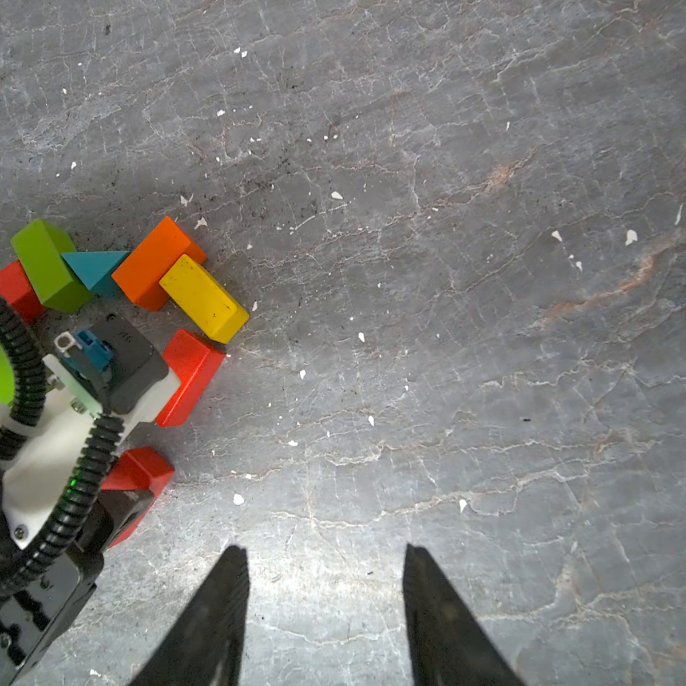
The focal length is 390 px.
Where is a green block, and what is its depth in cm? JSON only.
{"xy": [39, 244], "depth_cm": 29.5}
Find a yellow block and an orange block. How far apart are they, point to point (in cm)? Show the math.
Yellow block: at (203, 298), depth ~ 27.3 cm
Orange block: at (169, 244), depth ~ 28.1 cm
Offset in the image plane ~ 4.7 cm
Depth offset = 28.1 - 27.3 = 0.8 cm
Total distance = sqrt(offset in the image plane**2 + depth offset**2) = sqrt(4.7**2 + 0.8**2) = 4.8 cm
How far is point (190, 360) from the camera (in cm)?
26.7
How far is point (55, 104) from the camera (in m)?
0.345
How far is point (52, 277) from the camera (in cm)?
29.0
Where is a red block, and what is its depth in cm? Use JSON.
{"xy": [191, 356], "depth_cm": 26.8}
